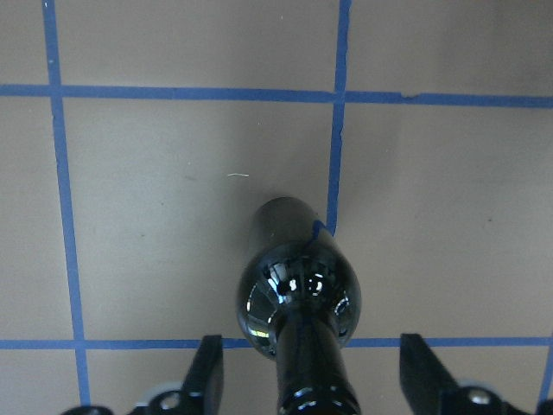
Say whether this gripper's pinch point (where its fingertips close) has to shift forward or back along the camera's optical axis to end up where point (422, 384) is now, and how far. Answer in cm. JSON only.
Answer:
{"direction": "back", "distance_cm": 3.2}

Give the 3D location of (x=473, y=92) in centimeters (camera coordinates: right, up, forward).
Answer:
(17.0, 10.0, 35.1)

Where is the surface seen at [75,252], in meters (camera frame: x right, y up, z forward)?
(-0.190, -0.043, 0.370)

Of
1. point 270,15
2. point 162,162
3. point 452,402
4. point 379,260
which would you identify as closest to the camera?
point 452,402

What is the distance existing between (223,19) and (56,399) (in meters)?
0.403

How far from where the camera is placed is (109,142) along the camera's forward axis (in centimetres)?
34.8

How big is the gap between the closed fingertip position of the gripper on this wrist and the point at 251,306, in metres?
0.060

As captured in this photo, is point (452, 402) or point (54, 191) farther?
point (54, 191)

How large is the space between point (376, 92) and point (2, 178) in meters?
0.337

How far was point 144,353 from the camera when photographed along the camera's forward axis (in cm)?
39.7

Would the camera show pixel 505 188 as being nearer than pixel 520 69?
No

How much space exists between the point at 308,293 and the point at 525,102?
28.9cm

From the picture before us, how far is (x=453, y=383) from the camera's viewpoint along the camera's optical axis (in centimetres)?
11.7

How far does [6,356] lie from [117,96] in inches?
11.07

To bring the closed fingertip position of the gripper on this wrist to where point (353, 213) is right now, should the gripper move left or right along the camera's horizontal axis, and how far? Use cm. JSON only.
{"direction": "right", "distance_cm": 5.7}

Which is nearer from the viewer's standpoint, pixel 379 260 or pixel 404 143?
pixel 404 143

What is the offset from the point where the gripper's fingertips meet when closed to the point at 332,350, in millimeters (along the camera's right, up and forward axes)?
(9, 0, 2)

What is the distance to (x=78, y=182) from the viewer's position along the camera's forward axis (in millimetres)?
355

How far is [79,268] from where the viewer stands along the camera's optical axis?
1.227 ft

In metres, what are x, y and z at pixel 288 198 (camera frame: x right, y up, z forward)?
(0.007, 0.008, 0.359)

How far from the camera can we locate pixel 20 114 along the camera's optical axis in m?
0.340

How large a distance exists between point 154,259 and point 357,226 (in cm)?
19.3

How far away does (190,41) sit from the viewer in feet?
1.087

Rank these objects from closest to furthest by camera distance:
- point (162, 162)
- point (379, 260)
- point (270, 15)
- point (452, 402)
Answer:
1. point (452, 402)
2. point (270, 15)
3. point (162, 162)
4. point (379, 260)

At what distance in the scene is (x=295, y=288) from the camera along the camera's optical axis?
0.205 metres

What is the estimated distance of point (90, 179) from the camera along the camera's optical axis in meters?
0.355

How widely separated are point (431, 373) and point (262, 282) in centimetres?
11.0
